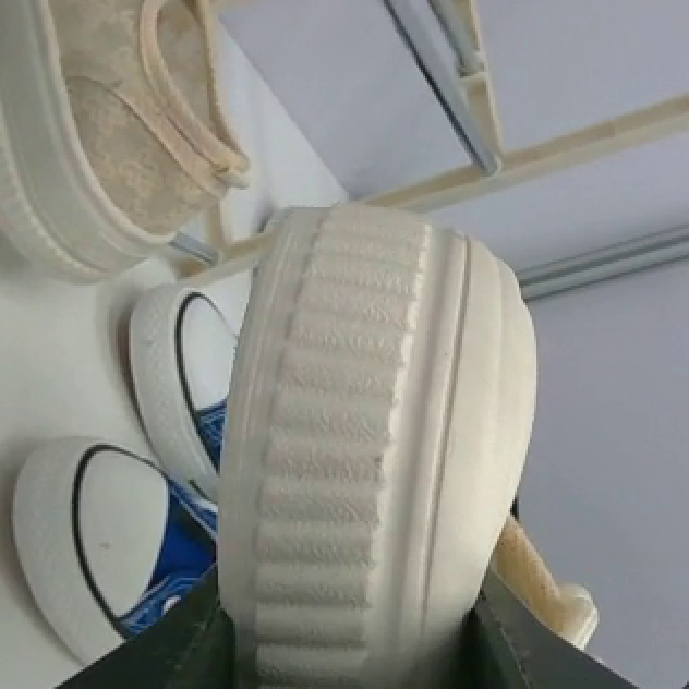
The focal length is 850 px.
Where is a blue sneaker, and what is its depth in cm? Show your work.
Pixel: (114, 539)
Edges: (33, 595), (162, 474)
Size in the image = sqrt((162 - 33)^2 + (595 - 474)^2) = 177 px
Real size: about 7.3 cm
Distance = focal length * real size / size in the image = 850 * 7.3 / 177 = 35.1 cm
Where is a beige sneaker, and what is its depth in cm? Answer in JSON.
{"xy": [86, 64], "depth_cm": 29.9}
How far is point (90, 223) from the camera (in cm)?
31.6
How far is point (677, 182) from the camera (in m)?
0.849
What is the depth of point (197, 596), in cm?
12.2
